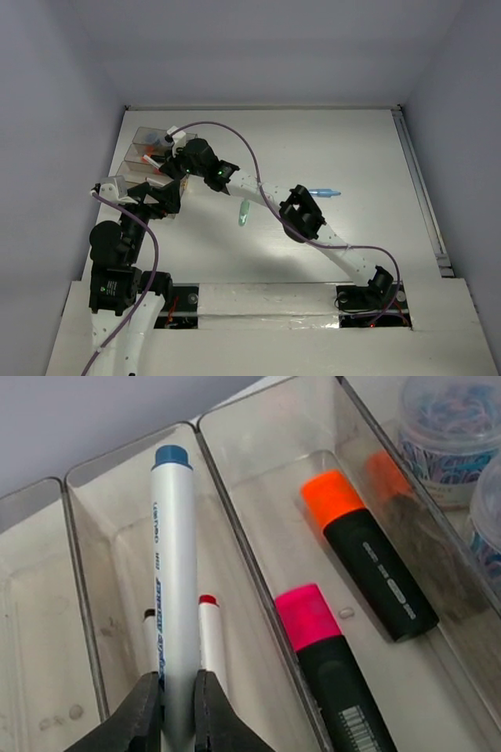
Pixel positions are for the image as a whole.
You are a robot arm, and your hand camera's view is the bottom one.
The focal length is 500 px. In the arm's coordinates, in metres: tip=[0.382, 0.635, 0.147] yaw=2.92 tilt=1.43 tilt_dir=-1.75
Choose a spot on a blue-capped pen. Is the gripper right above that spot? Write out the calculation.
Blue-capped pen: at (175, 565)
Going straight down, the gripper lands at: (181, 683)
Error right in the image ≈ 0.004 m
Error up in the image ≈ 0.026 m
Image right, in the arm's axes = (cos(yaw), sin(yaw)) = (cos(2.92), sin(2.92)) = (-0.976, 0.220)
Image up, in the arm's axes = (-sin(yaw), cos(yaw)) = (-0.220, -0.976)
Move = error right × image right + error up × image up = 0.004 × (-0.976, 0.220) + 0.026 × (-0.220, -0.976) = (-0.010, -0.024) m
Target = tip + move = (0.382, 0.635) + (-0.010, -0.024) = (0.372, 0.611) m
Length of the move = √((-0.010)² + (-0.024)²) = 0.026 m
Lined up (within 0.02 m)? 0.026 ≥ 0.02, so no
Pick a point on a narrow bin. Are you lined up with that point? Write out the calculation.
Narrow bin: at (107, 597)
Going straight down, the gripper lands at: (181, 683)
Error right in the image ≈ -0.063 m
Error up in the image ≈ 0.086 m
Image right, in the arm's axes = (cos(yaw), sin(yaw)) = (cos(2.92), sin(2.92)) = (-0.976, 0.220)
Image up, in the arm's axes = (-sin(yaw), cos(yaw)) = (-0.220, -0.976)
Move = error right × image right + error up × image up = -0.063 × (-0.976, 0.220) + 0.086 × (-0.220, -0.976) = (0.043, -0.098) m
Target = tip + move = (0.382, 0.635) + (0.043, -0.098) = (0.425, 0.537) m
Length of the move = √(0.043² + (-0.098)²) = 0.107 m
Lined up (within 0.02 m)? 0.107 ≥ 0.02, so no
